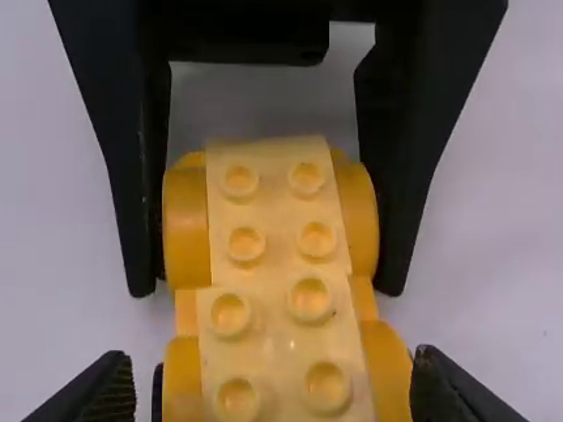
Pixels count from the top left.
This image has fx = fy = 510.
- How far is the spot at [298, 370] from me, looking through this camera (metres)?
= 0.103
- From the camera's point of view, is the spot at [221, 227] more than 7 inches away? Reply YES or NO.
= NO
